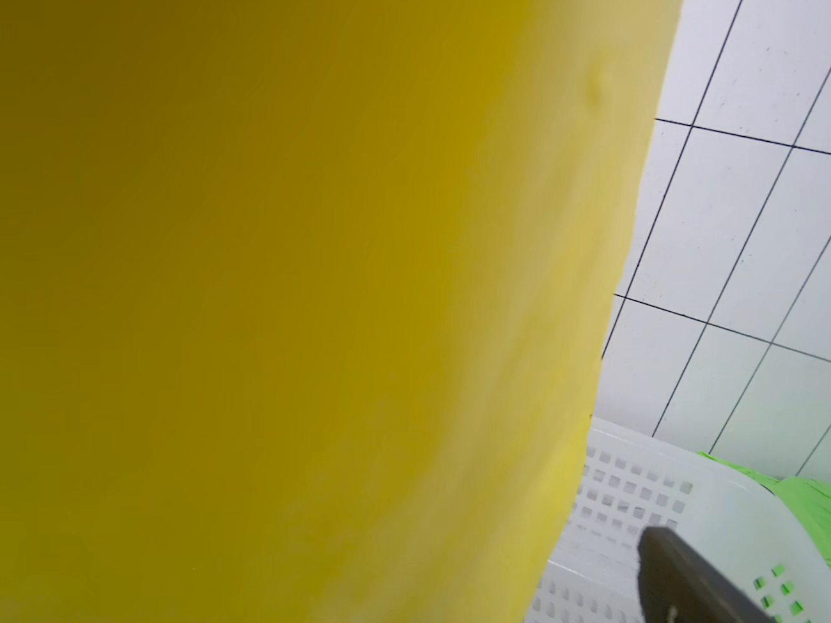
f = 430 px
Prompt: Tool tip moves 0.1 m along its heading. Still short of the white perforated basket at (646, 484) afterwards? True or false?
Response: True

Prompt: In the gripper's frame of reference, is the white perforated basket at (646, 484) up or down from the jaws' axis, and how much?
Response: Go 0.149 m down.

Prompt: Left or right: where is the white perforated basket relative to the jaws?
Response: Easy: right.

